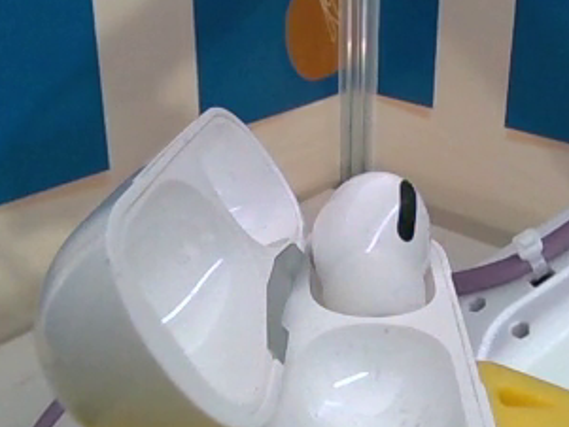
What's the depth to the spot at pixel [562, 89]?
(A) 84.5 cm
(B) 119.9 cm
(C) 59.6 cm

A

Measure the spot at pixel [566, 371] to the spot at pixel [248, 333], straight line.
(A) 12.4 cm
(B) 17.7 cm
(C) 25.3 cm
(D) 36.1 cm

B

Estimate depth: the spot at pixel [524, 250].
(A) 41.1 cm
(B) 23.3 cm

B

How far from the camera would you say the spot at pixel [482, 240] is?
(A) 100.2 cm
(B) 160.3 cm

A

